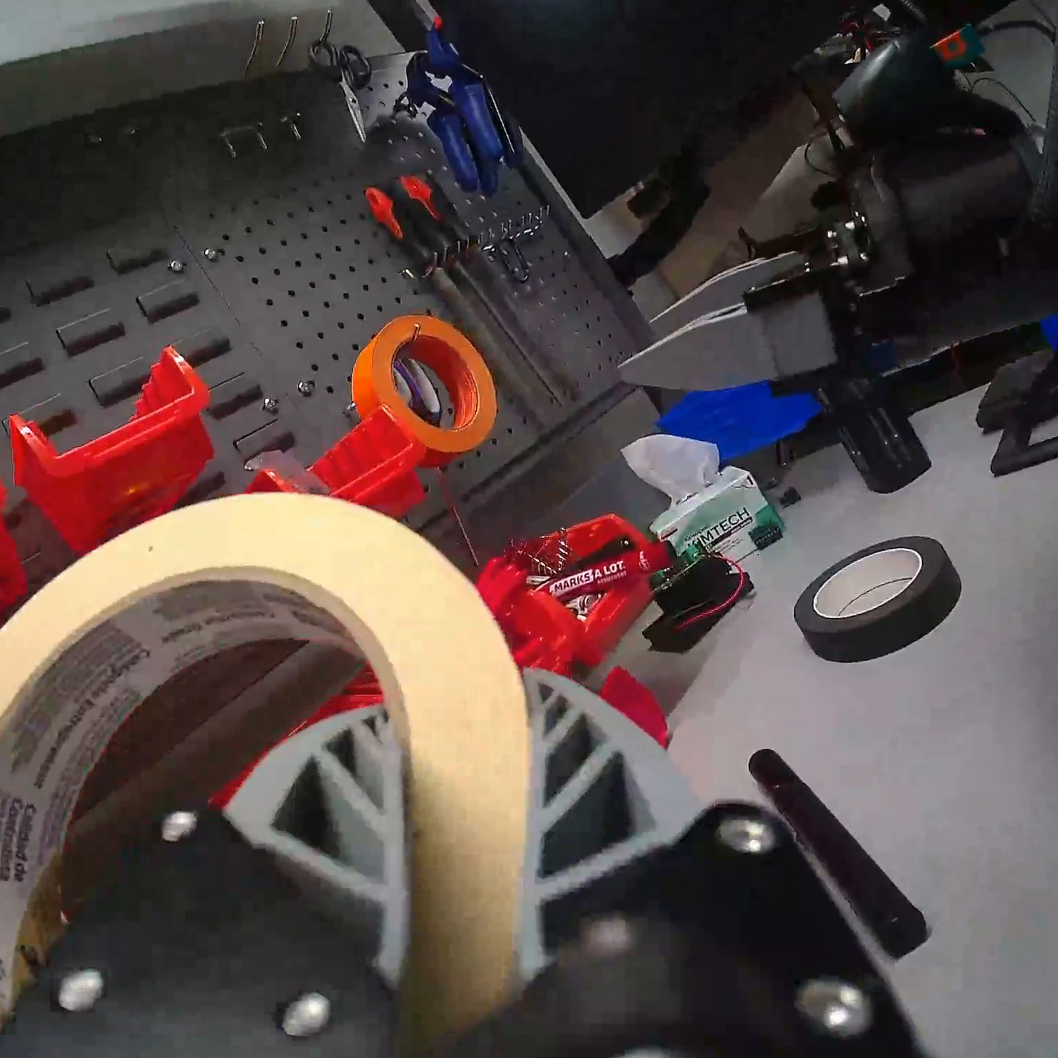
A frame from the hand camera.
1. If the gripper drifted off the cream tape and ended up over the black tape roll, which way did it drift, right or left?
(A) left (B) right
B
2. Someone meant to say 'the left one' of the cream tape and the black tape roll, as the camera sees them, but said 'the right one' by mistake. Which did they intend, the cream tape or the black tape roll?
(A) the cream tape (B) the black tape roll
A
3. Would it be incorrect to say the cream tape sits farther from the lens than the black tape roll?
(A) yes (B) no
A
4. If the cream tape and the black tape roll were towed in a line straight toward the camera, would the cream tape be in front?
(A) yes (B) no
A
